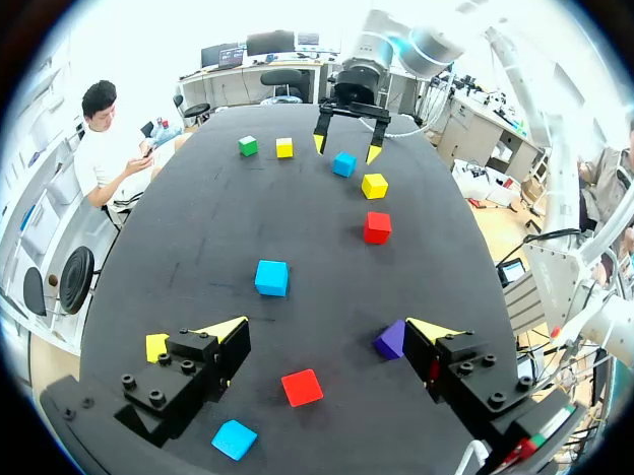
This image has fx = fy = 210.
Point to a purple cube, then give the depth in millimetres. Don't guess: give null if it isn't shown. (390, 340), 181 mm
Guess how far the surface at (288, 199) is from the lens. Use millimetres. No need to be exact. 332 mm.
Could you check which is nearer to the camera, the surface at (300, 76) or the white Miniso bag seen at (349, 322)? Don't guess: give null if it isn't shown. null
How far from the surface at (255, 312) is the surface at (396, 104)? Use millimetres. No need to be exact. 3071 mm.
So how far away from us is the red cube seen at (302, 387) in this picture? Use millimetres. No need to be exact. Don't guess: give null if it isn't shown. 154 mm.
